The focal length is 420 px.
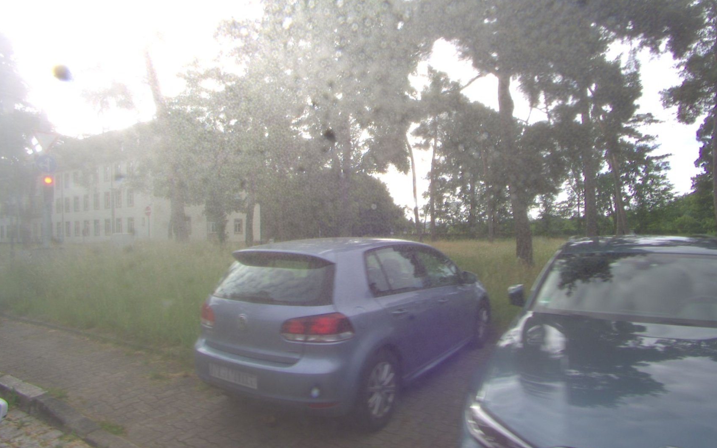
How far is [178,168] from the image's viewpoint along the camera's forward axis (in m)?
20.9

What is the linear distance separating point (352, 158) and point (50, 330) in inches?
773

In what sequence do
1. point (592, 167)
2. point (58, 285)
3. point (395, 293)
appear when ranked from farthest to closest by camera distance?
point (592, 167), point (58, 285), point (395, 293)

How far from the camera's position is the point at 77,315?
681cm

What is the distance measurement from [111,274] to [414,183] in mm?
31807

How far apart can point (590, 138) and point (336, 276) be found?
7161 mm

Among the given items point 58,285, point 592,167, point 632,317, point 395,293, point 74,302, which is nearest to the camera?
point 395,293

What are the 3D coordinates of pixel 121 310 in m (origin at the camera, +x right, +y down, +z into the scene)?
(-3.40, 1.20, 6.12)

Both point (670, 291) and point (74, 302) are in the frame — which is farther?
point (74, 302)

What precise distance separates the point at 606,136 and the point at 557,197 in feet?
6.55

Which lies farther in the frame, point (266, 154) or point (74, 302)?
point (266, 154)

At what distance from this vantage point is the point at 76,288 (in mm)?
7658

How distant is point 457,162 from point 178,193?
39.3 metres

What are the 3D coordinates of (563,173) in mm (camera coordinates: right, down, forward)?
(3871, -915, 7718)

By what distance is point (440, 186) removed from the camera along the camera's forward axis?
52.4 meters

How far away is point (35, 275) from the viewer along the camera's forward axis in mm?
9240

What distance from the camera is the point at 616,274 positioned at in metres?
4.37

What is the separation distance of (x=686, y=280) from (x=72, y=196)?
251 ft

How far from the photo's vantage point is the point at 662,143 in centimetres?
4460

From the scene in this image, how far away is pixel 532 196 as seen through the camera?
25.3 feet

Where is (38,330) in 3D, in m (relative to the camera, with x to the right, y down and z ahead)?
(-5.01, 1.62, 6.75)

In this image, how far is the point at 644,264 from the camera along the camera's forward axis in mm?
2927

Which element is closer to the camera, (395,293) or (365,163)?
(395,293)
